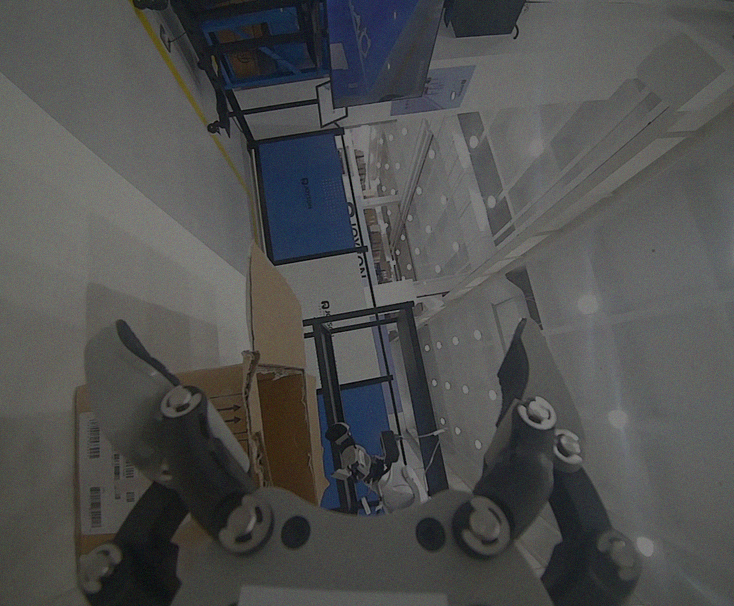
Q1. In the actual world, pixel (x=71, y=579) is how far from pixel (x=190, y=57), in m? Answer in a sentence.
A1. In the real scene, pixel (x=71, y=579) and pixel (x=190, y=57) are separated by 3.14 metres, point to point.

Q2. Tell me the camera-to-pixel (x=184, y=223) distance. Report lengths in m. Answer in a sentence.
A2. Seen from the camera, pixel (x=184, y=223) lies at a depth of 1.88 metres.

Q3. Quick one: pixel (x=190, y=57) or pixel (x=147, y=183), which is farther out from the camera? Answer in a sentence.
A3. Of the pair pixel (x=147, y=183) and pixel (x=190, y=57), the one farther out is pixel (x=190, y=57).

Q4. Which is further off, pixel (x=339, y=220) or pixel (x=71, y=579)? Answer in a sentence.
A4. Between pixel (x=339, y=220) and pixel (x=71, y=579), the one lying at greater depth is pixel (x=339, y=220).

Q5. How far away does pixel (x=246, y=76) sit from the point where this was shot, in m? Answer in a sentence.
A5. Looking through the camera, pixel (x=246, y=76) is about 2.90 metres away.

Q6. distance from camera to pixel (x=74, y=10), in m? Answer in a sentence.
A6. From the lens, pixel (x=74, y=10) is about 1.10 metres away.

